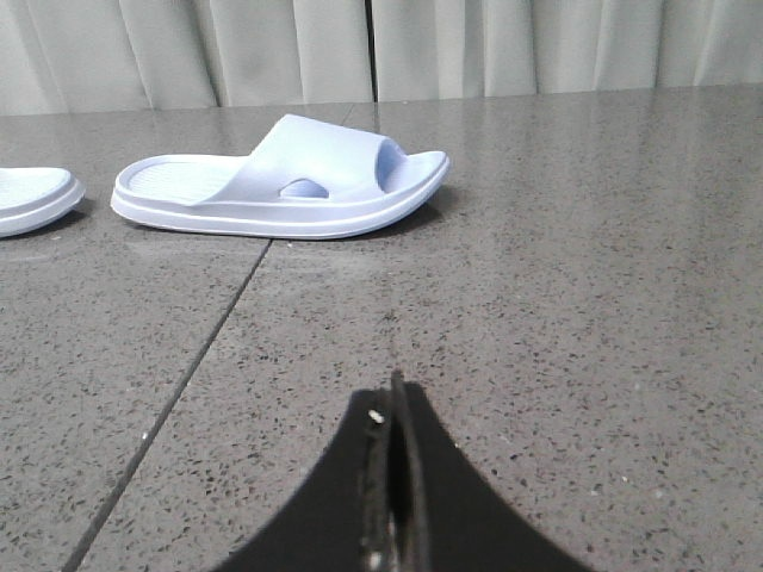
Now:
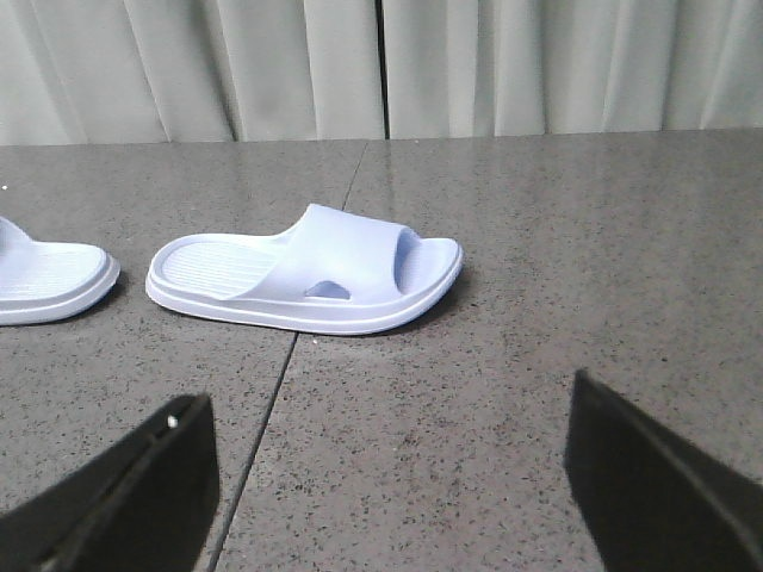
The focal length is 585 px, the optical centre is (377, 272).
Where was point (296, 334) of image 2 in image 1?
[270, 240]
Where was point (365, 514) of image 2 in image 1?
[337, 377]
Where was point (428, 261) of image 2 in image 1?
[414, 170]
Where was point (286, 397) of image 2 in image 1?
[256, 288]
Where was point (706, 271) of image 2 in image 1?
[709, 181]
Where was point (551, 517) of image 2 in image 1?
[548, 374]
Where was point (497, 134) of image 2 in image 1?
[487, 95]
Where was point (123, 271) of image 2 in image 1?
[90, 197]
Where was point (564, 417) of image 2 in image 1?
[560, 294]
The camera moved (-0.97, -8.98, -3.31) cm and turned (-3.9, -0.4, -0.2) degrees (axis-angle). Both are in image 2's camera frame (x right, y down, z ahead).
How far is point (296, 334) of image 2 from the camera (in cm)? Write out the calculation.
In image 1: (270, 240)
Lens distortion: small
Corrected for the turn = (270, 240) rotated by (3.9, 0.4, 0.2) degrees = (274, 200)
Shift in y = 200 - 334 = -134 px
Pixels from centre = 200 - 272 = -72 px
Depth = (focal length · move down - pixels from centre · move ahead) / shift = (585 · (-8.98) - (-72) · (-3.31)) / (-134) = (-5253.3 - 238.32) / (-134) = -5491.62 / (-134) = 41.0 cm
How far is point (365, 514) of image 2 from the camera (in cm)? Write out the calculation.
In image 1: (337, 377)
Lens distortion: small
Corrected for the turn = (337, 377) rotated by (3.9, 0.4, 0.2) degrees = (341, 336)
Shift in y = 336 - 514 = -178 px
Pixels from centre = 336 - 272 = 64 px
Depth = (focal length · move down - pixels from centre · move ahead) / shift = (585 · (-8.98) - 64 · (-3.31)) / (-178) = (-5253.3 - (-211.84)) / (-178) = -5041.46 / (-178) = 28.3 cm
